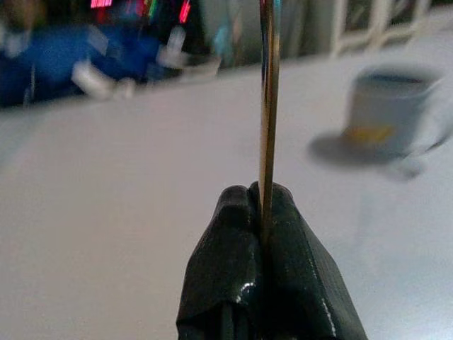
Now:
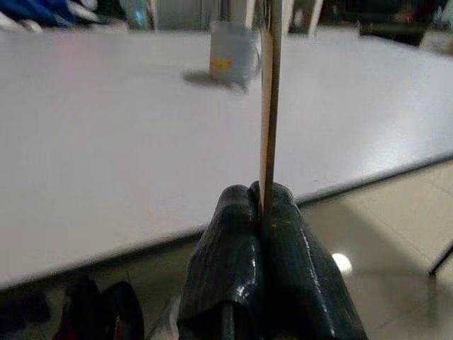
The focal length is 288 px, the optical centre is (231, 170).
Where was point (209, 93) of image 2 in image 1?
[365, 187]
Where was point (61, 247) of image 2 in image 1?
out of view
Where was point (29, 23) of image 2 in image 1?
[121, 88]
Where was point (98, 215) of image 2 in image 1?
out of view
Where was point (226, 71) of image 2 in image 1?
[382, 142]
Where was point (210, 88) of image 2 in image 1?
[362, 173]
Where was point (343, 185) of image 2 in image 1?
out of view
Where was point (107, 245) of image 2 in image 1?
out of view
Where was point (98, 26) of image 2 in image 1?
[186, 72]
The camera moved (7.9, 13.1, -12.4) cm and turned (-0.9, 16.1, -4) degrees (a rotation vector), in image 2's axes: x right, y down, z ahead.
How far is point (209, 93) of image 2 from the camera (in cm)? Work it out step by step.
In image 1: (365, 187)
Lens distortion: small
Without the rotation = (365, 187) rotated by (0.9, -16.1, 4) degrees = (275, 187)
Disparity in y = 187 − 93 = 94 px
Pixels from centre = 187 − 170 = 17 px
Depth = (focal length × move down − pixels from centre × move ahead) / disparity = (288 × 13.1 − 17 × (-12.4)) / 94 = (3772.8 − (-210.8)) / 94 = 3983.6 / 94 = 42.4 cm
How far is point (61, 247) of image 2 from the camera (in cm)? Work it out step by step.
In image 1: out of view, so can't triangulate
Estimated depth ≈ 17.1 cm
